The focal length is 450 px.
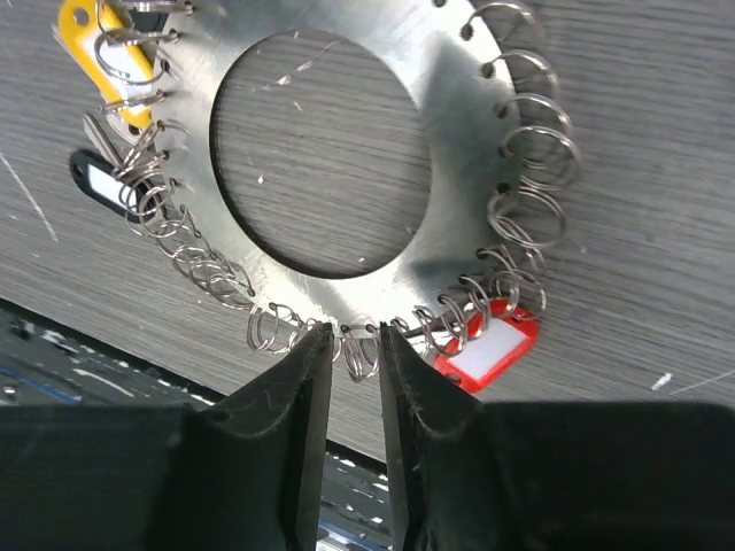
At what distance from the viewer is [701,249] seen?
127 millimetres

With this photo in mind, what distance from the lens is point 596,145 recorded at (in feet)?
0.410

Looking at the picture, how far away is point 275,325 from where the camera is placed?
8.06 inches

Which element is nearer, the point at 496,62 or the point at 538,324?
the point at 496,62

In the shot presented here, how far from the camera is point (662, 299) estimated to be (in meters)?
0.137

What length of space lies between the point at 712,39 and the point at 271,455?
133 mm

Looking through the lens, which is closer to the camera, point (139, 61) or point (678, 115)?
point (678, 115)

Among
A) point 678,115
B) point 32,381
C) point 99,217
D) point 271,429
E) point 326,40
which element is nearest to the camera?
point 271,429

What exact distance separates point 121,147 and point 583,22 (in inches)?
7.06

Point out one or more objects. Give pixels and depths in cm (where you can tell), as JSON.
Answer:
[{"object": "yellow key", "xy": [83, 32], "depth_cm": 16.4}, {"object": "keyring", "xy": [459, 150]}, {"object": "black tag", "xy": [98, 185], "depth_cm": 20.6}, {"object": "red tag", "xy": [488, 350], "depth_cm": 16.5}]

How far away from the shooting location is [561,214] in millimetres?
134

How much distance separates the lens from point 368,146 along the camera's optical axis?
15.0 cm

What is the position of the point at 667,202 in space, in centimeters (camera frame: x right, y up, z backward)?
(8.6, 2.2, -12.5)

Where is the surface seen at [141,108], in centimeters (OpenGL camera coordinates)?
(-8.6, 6.8, -17.5)

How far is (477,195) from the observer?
143 millimetres

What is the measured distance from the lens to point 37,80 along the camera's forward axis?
0.636 feet

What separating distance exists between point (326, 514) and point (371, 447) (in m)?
0.072

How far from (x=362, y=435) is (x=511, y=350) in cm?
9.2
